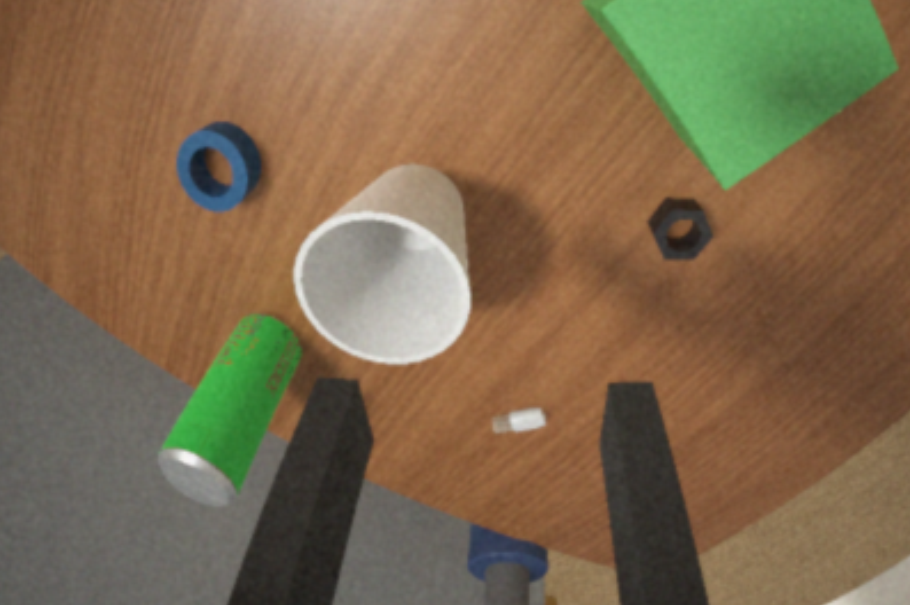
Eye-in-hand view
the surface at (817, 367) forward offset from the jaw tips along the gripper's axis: 7.1 in.
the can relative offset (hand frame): Left: 6.3 in; down: 4.2 in; forward: 3.6 in.
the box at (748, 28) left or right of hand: Right.
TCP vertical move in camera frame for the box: Up.
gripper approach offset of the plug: 6.8 in.
